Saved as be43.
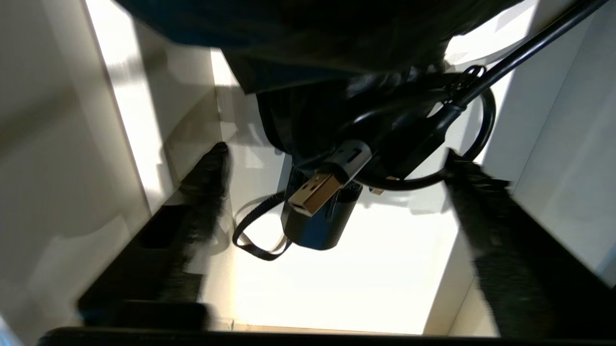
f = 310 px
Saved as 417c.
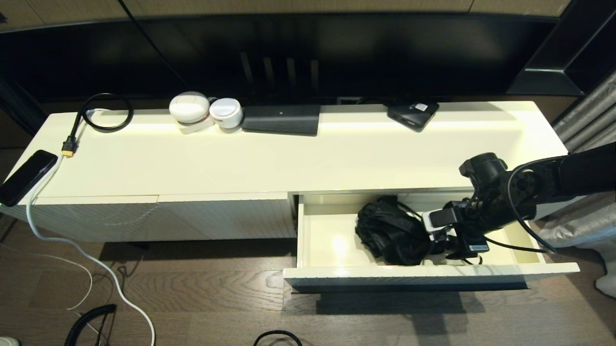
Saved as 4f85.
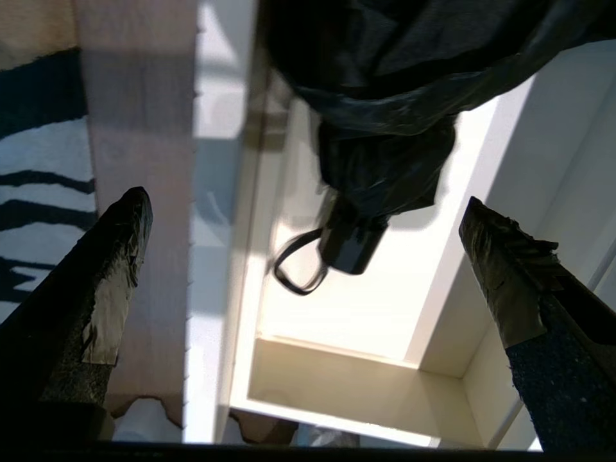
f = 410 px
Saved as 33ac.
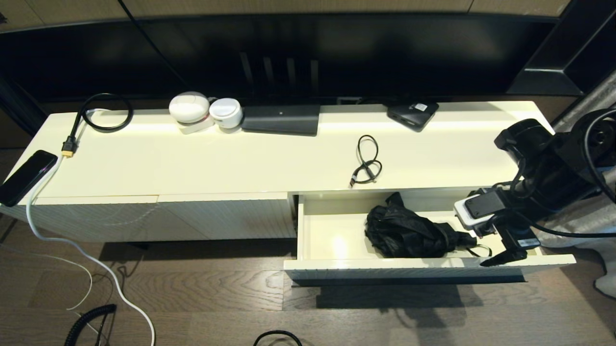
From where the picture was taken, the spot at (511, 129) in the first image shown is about 17 cm away.
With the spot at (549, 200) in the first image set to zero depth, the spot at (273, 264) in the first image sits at 7 cm.
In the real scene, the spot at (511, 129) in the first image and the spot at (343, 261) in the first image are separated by 14 cm, point to point.
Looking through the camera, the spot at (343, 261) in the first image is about 23 cm away.
